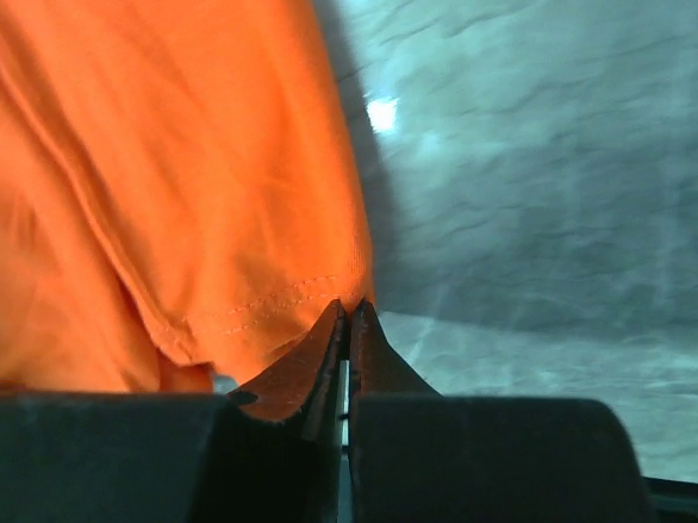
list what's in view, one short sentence An orange cloth garment on a shiny grey-green marbled surface, with dark gripper jaws at the bottom.
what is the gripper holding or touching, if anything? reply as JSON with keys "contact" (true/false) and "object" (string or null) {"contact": true, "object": "orange fabric"}
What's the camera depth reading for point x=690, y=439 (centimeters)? 15.1
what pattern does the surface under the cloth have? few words marble-like veining
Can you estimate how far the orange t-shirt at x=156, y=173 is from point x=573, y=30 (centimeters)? 12.2
